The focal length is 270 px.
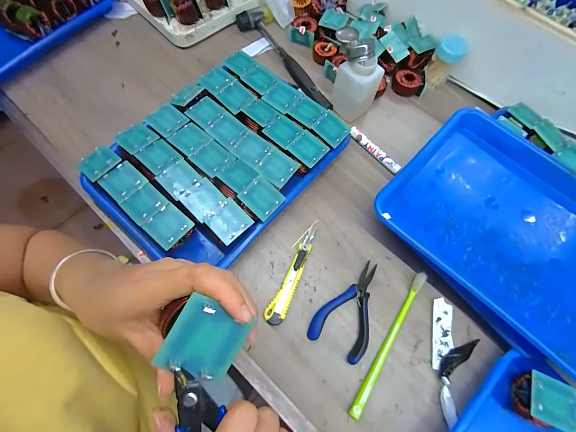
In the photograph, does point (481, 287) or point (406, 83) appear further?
point (406, 83)

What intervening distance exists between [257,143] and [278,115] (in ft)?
0.200

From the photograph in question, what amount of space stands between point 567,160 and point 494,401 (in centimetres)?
35.4

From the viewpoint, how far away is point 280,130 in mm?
398

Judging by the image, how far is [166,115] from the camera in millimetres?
396

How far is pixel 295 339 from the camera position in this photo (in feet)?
1.111

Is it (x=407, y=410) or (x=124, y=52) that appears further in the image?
(x=124, y=52)

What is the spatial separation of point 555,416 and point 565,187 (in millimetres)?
290

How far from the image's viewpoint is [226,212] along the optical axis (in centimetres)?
34.2

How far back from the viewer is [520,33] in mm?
407

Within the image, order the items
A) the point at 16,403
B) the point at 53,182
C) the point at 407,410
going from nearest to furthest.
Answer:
the point at 16,403 < the point at 407,410 < the point at 53,182

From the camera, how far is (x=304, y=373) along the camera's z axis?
324mm

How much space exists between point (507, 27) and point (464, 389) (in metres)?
0.515

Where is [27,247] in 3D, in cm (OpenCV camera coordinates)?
(-27.9, 3.4, 29.2)

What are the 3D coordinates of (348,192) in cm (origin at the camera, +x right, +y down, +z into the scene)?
(9.4, -3.6, 42.0)

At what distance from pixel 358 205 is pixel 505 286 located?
8.20 inches

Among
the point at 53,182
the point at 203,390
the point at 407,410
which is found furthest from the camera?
the point at 53,182

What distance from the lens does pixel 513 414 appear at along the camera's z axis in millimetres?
314

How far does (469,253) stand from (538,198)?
15.1 centimetres

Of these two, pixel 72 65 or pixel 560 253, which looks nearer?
pixel 560 253

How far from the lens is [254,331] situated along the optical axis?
0.339 m

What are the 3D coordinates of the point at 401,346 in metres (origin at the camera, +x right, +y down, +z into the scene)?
(0.142, 0.163, 0.340)

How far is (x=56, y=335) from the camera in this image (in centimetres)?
22.8
